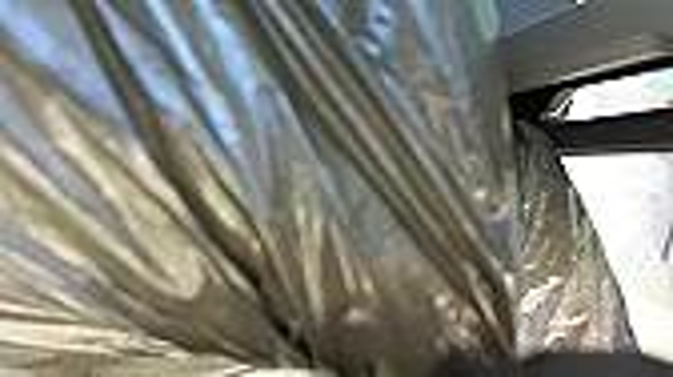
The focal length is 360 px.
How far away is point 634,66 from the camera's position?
195 mm

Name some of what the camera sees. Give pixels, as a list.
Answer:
- translucent trash bag (302, 182)

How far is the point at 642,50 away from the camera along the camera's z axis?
17.0 centimetres

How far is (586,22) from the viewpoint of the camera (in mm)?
176

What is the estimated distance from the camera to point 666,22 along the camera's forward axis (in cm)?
18.0
